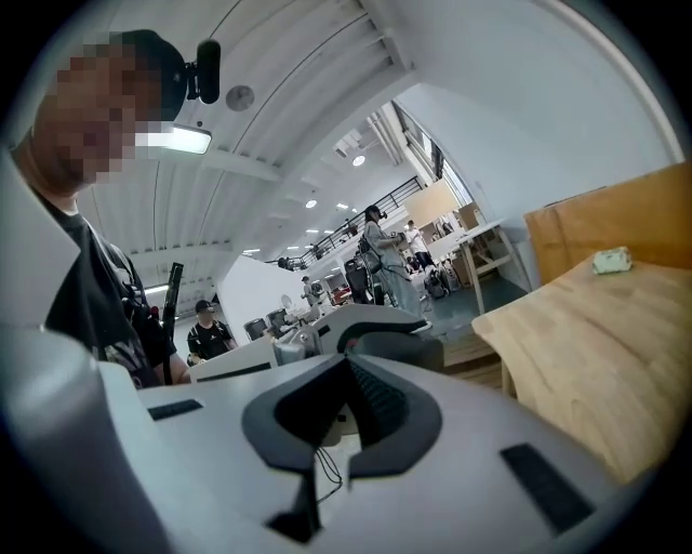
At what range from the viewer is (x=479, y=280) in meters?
1.896

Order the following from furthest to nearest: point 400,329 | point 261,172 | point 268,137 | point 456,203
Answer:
point 456,203 → point 261,172 → point 268,137 → point 400,329

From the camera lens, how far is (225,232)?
92.86 inches

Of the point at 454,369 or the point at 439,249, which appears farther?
the point at 439,249

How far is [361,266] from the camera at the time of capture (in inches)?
91.98

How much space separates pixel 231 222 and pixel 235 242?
0.479 meters

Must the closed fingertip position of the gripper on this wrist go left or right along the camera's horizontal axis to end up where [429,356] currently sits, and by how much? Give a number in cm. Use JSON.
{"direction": "right", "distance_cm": 8.2}

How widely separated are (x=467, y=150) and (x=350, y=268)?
6.582 feet

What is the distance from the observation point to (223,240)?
99.81 inches

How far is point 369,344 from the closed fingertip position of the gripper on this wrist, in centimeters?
4.2

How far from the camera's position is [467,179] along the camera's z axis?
168.2cm

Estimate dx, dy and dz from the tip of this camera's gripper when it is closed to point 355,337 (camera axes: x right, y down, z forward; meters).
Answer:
(0.016, 0.005, 0.034)

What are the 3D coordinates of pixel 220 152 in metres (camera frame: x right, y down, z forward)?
(-1.258, -1.219, 1.176)

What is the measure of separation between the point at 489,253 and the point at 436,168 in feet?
9.797

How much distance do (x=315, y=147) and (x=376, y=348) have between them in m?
2.064

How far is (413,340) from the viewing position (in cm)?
13.3

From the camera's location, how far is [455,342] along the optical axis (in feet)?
3.817

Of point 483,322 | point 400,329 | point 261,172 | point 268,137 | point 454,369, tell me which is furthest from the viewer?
point 261,172

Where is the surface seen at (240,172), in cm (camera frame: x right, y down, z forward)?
(-116.0, -111.7, 146.9)

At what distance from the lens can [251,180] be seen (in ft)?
5.717

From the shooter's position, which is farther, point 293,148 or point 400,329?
point 293,148

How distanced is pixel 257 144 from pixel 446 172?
373.2 centimetres

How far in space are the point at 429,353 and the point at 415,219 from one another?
3376 mm

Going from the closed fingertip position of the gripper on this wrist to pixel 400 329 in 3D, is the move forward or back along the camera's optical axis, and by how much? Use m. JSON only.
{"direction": "forward", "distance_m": 0.036}

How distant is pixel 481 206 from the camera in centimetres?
168.6

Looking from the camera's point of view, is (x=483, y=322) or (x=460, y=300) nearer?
(x=483, y=322)

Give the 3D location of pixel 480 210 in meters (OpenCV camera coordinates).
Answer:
(1.871, -0.858, 1.782)
